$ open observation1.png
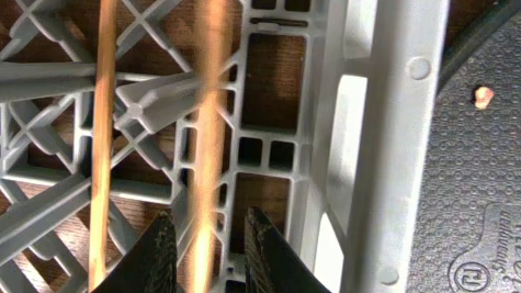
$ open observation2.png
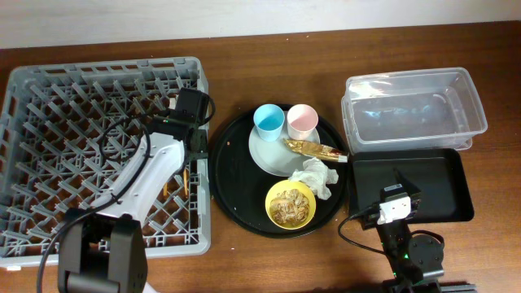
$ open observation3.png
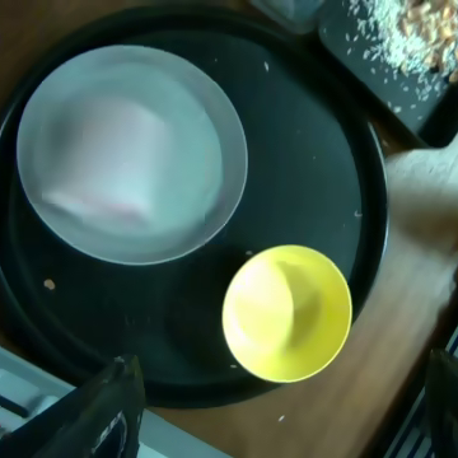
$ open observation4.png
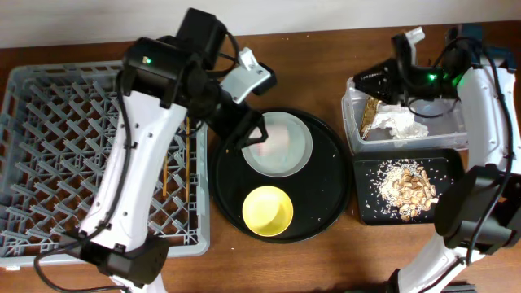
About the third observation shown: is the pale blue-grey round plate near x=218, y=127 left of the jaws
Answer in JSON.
{"value": true}

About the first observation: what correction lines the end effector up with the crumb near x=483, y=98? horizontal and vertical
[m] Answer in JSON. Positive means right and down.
{"right_m": 0.114, "down_m": -0.009}

